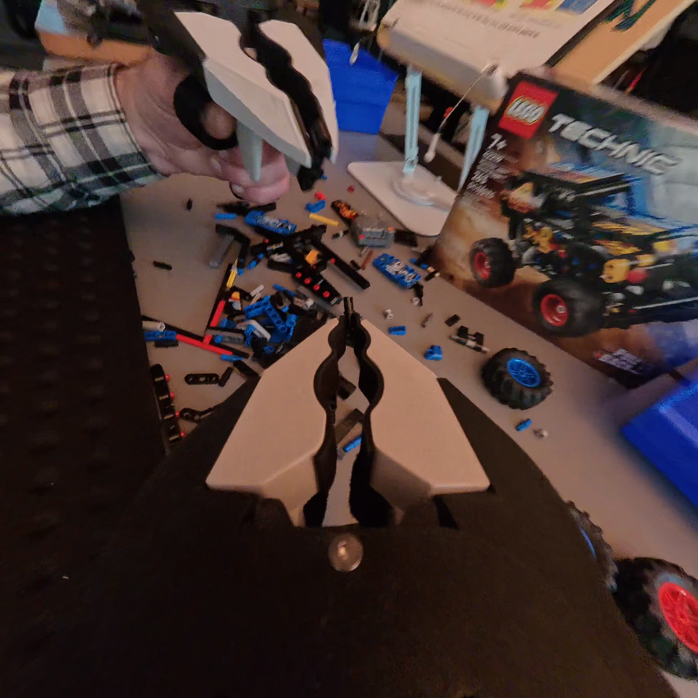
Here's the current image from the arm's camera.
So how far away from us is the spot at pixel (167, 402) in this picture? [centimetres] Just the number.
20.2
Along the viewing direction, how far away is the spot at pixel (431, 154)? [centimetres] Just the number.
34.4
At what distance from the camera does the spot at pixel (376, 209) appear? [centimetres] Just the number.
44.2
